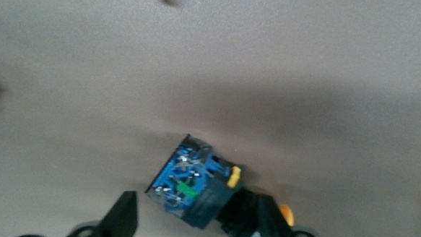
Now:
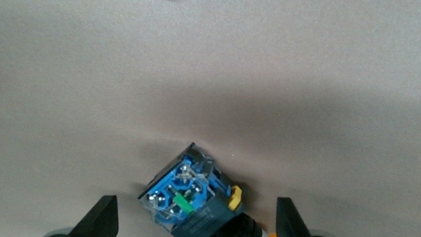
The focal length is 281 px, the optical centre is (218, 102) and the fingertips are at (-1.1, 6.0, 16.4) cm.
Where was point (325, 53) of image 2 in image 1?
[320, 54]
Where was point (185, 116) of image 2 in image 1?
[190, 113]
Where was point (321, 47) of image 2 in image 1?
[317, 48]
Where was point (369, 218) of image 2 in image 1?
[364, 208]
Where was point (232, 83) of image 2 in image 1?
[233, 82]
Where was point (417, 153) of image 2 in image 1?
[410, 146]
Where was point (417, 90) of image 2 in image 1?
[408, 87]
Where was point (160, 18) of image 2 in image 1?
[165, 23]
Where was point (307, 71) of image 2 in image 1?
[303, 70]
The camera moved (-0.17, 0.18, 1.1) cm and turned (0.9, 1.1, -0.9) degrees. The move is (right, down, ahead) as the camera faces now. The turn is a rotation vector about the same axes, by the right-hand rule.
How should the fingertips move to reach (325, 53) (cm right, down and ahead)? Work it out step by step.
Match in image 1: (320, 54)
Lens distortion: small
With the camera's turn undone = (320, 54) rotated by (-0.9, -1.1, 0.9) degrees = (314, 60)
Parallax in x = 314 − 325 = -11 px
Pixels from centre = 314 − 218 = 96 px
Depth = (focal length × move right − pixels from centre × move ahead) / parallax = (281 × (-0.17) − 96 × 1.1) / (-11) = (-47.77 − 105.6) / (-11) = -153.37 / (-11) = 13.9 cm
Right of the camera = (x − centre x) × depth / focal length = (325 − 218) × 13.9 / 281 = 5.3 cm
Down from the camera = (y − centre y) × depth / focal length = (53 − 102) × 13.9 / 281 = -2.4 cm
Offset = (right, down, depth) − fingertips = (5.3, -2.4, 13.9) − (-1.1, 6.0, 16.4) = (6.4, -8.4, -2.5) cm
Between the fingers? no
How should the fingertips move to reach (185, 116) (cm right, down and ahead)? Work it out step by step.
Match in image 1: (190, 113)
Lens distortion: small
With the camera's turn undone = (190, 113) rotated by (-0.9, -1.1, 0.9) degrees = (184, 117)
Parallax in x = 184 − 185 = -1 px, too small to triangulate
Estimated depth ≈ 15.8 cm
Right of the camera = (x − centre x) × depth / focal length = (185 − 218) × 15.8 / 281 = -1.9 cm
Down from the camera = (y − centre y) × depth / focal length = (116 − 102) × 15.8 / 281 = 0.8 cm
Offset = (right, down, depth) − fingertips = (-1.9, 0.8, 15.8) − (-1.1, 6.0, 16.4) = (-0.8, -5.2, -0.6) cm
Between the fingers? no
